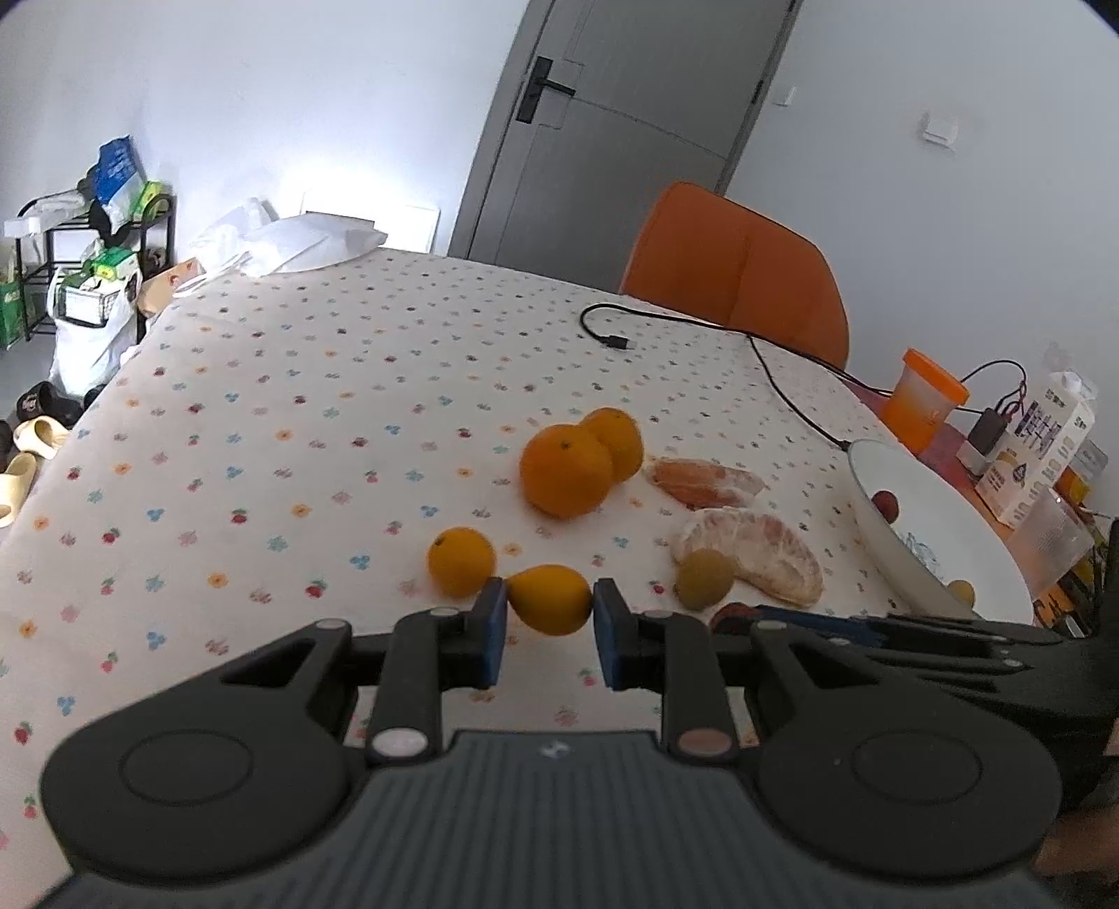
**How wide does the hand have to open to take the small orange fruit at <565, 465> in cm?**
4.1 cm

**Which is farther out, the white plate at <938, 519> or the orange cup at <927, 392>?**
The orange cup

